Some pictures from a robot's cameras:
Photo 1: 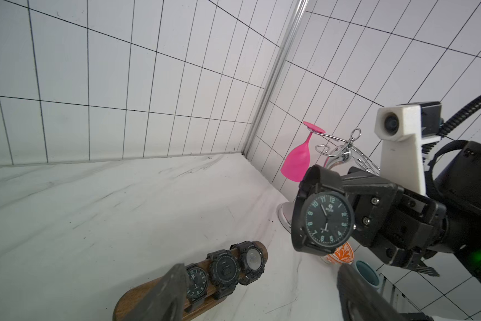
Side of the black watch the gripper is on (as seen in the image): left
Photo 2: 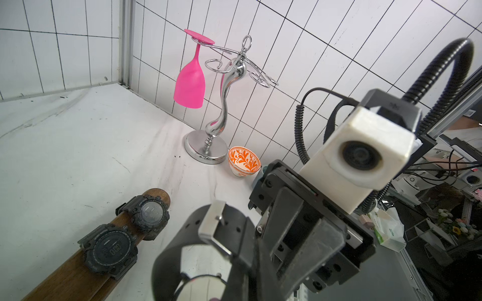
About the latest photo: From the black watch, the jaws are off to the right as seen in the photo.
